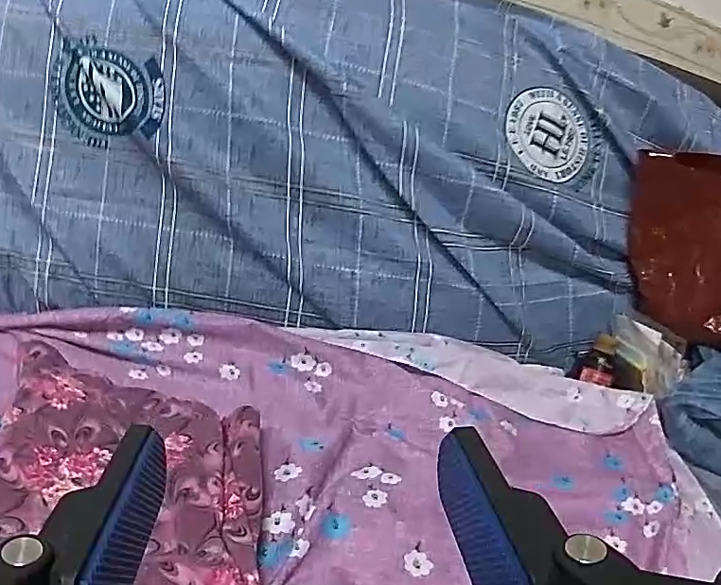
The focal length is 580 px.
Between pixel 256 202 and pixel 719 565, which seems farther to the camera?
pixel 256 202

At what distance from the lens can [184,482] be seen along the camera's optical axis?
41.5 centimetres

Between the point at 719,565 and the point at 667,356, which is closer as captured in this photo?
the point at 719,565

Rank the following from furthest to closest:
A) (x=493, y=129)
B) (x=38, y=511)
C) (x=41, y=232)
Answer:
1. (x=493, y=129)
2. (x=41, y=232)
3. (x=38, y=511)

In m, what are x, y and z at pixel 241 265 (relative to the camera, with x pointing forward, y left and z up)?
(0.649, 0.134, 0.031)

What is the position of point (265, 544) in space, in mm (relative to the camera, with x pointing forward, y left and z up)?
(416, 70, -196)

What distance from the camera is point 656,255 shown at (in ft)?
2.323

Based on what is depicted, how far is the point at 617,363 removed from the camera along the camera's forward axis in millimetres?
710

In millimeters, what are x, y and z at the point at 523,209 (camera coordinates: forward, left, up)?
(681, -199, 99)

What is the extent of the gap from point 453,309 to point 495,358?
78mm

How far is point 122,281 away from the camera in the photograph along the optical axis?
618mm

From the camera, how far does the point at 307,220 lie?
25.80 inches

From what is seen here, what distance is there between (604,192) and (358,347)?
15.80 inches

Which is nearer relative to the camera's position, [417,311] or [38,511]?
[38,511]

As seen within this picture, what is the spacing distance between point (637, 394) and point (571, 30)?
0.512 meters

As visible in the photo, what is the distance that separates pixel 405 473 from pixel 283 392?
162 millimetres

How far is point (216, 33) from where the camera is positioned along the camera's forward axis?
2.005ft

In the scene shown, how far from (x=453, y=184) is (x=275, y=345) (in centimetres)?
27.4

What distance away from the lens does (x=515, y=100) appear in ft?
2.299

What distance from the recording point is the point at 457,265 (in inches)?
27.24

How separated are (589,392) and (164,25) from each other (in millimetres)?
665

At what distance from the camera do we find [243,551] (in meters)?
0.375

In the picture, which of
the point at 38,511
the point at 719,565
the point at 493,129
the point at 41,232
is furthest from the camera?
the point at 493,129
